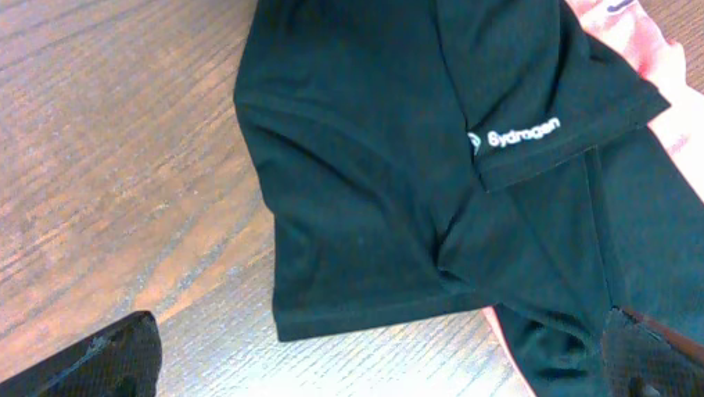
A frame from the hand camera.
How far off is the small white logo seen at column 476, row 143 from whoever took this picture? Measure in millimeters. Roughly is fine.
297
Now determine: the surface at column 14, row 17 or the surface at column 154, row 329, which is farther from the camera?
surface at column 14, row 17
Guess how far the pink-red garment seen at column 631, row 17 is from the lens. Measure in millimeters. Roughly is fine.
321
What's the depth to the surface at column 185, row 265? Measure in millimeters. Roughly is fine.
305
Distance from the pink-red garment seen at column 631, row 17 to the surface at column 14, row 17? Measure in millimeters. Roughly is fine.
438
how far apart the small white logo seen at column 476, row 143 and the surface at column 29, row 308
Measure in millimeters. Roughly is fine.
307
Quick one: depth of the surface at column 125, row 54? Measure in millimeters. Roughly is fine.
311
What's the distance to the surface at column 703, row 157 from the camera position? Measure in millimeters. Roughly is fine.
317
